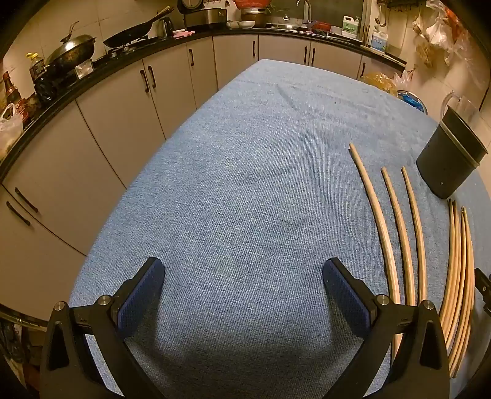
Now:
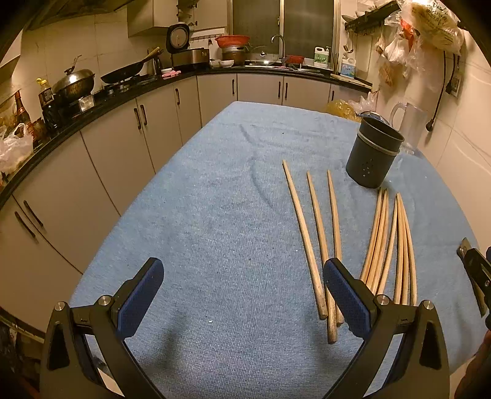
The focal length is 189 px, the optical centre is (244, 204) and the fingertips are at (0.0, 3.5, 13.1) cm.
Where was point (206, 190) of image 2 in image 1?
[239, 191]
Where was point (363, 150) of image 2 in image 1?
[448, 154]
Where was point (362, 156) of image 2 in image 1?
[447, 161]
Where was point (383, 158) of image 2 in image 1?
[466, 168]
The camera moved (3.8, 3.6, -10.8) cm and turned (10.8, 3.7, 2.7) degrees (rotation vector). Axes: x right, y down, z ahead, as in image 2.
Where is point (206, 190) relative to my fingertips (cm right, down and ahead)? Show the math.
Same point in image 1: (239, 191)
Lens distortion: small
Without the rotation = (239, 191) rotated by (-10.8, -3.7, -2.7) degrees = (227, 227)
Disparity in y = 227 - 190 = 37 px
Pixels from centre = 227 - 204 = 23 px
Depth = (focal length * move down - pixels from centre * move ahead) / disparity = (189 * 3.6 - 23 * (-10.8)) / 37 = (680.4 - (-248.4)) / 37 = 928.8 / 37 = 25.1 cm
Right of the camera = (x - centre x) * depth / focal length = (206 - 244) * 25.1 / 189 = -5.0 cm
Down from the camera = (y - centre y) * depth / focal length = (190 - 204) * 25.1 / 189 = -1.9 cm
From the fingertips = (right, down, depth) - fingertips = (-5.0, -1.9, 25.1) - (0.0, 3.5, 13.1) = (-5.0, -5.4, 12.0) cm
Between the fingers? no
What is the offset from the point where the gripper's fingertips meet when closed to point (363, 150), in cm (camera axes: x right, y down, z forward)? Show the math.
Same point in image 1: (448, 154)
Lens distortion: too large to triangulate
Estimated depth ≈ 24.3 cm
Right of the camera ≈ 18.6 cm
Down from the camera ≈ -8.4 cm
From the fingertips = (right, down, depth) - fingertips = (18.6, -8.4, 24.3) - (0.0, 3.5, 13.1) = (18.6, -11.9, 11.2) cm
Between the fingers? no
